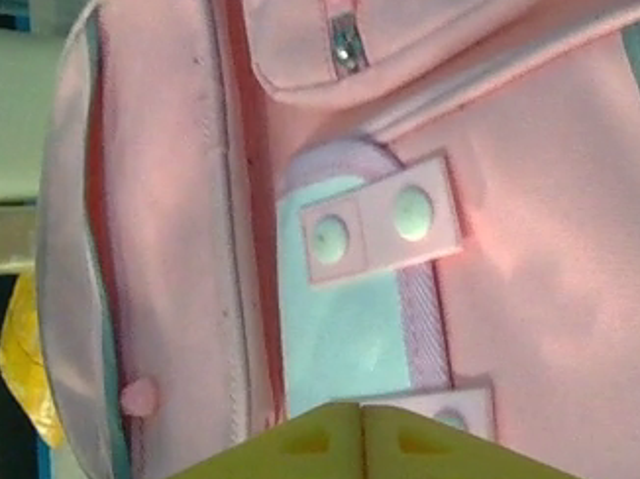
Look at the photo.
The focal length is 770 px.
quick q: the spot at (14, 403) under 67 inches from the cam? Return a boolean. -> True
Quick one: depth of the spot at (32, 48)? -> About 20.9 inches
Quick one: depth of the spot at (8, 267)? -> About 20.9 inches
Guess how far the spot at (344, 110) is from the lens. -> About 9.5 inches
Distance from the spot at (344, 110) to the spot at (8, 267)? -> About 14.5 inches
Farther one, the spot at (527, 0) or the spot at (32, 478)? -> The spot at (32, 478)
